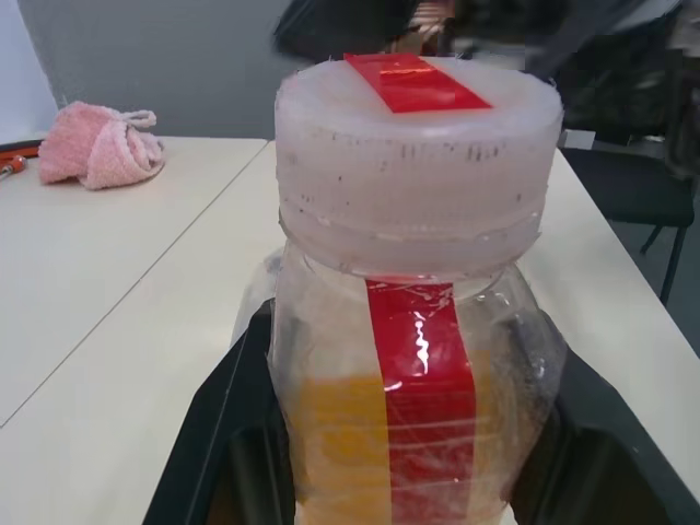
(1) Distance of point (627,312) from camera < 10cm?
A: No
B: Yes
Solution: A
(2) How far do you reckon point (222,370) is from point (91,138)?
A: 392.7cm
B: 53.0cm
C: 103.4cm
D: 201.5cm
Solution: B
(3) What's the depth to point (580,194)?
A: 96.3cm
B: 66.9cm
C: 46.4cm
Solution: C
(4) Which one is less deep in the scene, point (91,138) or point (363,73)?
A: point (363,73)
B: point (91,138)
Solution: A
(5) Which has the larger distance to the camera, point (386,35) or point (222,370)?
A: point (386,35)
B: point (222,370)
Solution: A
